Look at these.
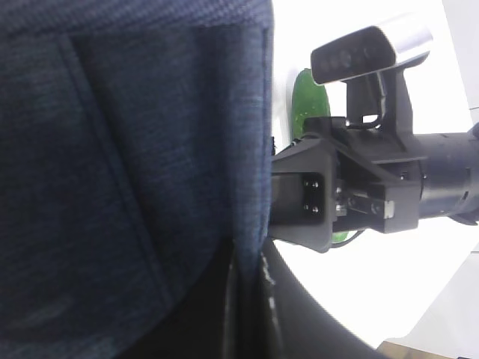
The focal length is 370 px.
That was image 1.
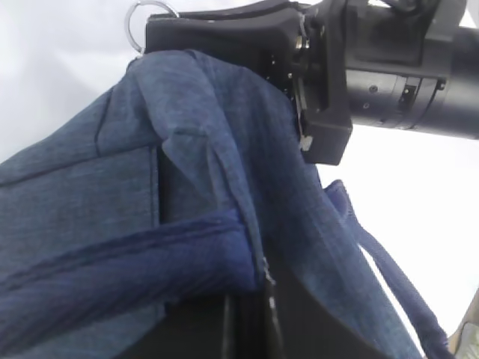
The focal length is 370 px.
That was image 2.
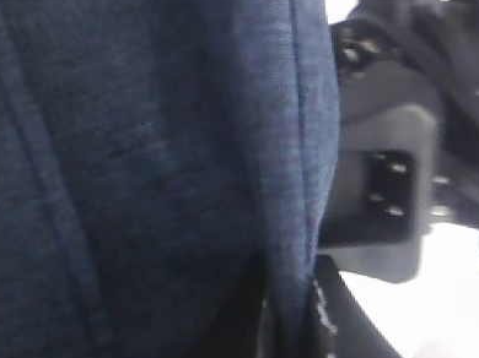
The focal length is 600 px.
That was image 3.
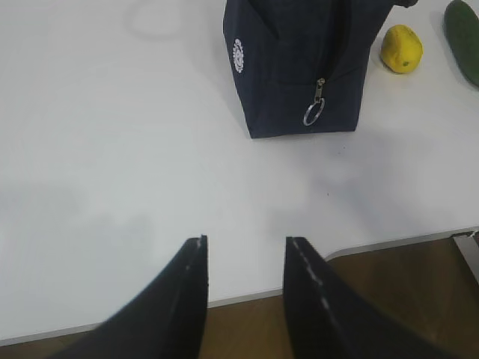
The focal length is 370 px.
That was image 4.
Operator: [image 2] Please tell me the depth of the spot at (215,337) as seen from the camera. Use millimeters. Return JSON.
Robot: {"result_mm": 66}
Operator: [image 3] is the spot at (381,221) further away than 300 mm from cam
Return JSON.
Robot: {"result": false}
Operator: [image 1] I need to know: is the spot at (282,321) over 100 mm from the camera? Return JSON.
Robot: {"result": false}
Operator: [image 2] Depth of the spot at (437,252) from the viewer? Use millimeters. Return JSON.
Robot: {"result_mm": 439}
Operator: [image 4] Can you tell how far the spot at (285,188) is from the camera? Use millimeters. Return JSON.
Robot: {"result_mm": 401}
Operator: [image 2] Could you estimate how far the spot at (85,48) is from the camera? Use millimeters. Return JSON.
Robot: {"result_mm": 286}
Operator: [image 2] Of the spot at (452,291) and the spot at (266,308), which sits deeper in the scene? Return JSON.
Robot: {"result": "spot at (452,291)"}
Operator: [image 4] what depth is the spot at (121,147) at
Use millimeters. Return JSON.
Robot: {"result_mm": 421}
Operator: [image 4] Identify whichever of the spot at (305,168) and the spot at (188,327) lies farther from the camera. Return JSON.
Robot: {"result": "spot at (305,168)"}
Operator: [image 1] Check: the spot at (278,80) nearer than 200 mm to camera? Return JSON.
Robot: {"result": false}
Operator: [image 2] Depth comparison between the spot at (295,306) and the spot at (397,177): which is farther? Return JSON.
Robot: {"result": "spot at (397,177)"}
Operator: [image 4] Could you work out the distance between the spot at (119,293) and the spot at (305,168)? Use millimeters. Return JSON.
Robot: {"result_mm": 232}
